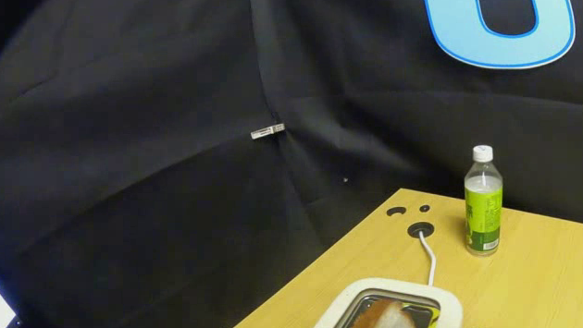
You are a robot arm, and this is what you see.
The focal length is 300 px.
- dist the spot at x=557, y=129 to the green label at x=482, y=200: 24.1 centimetres
- distance between the spot at x=186, y=323 and the spot at x=334, y=128: 72.9 centimetres
- distance from camera to the green label at x=482, y=200: 38.3 centimetres
- farther of the spot at x=244, y=146 and the spot at x=409, y=205: the spot at x=244, y=146
- relative depth the spot at x=148, y=138 wrt the spot at x=557, y=129: 27.4 centimetres
- the spot at x=334, y=128 depth (from camera): 80.7 centimetres
